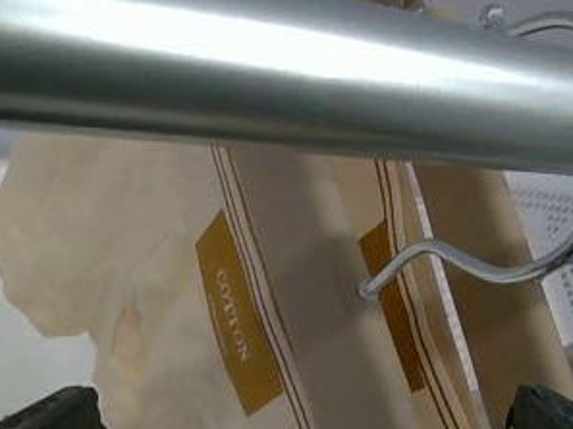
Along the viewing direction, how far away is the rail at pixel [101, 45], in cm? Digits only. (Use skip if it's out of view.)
8.0
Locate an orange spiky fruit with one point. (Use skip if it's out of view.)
skip
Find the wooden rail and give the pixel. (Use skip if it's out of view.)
skip
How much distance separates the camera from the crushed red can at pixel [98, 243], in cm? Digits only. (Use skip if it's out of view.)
skip
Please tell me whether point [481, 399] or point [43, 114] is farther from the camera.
point [481, 399]
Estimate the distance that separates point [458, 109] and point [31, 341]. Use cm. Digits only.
47.3
